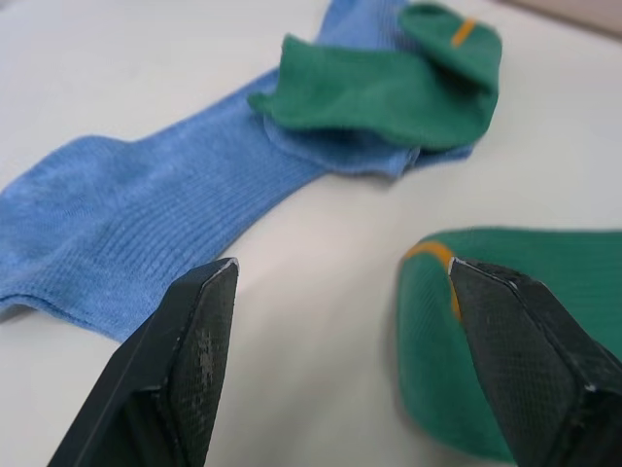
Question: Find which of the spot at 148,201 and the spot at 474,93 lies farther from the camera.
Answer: the spot at 474,93

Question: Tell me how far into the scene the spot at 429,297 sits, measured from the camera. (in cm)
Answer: 12.8 centimeters

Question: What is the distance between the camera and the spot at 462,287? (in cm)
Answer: 9.6 centimeters

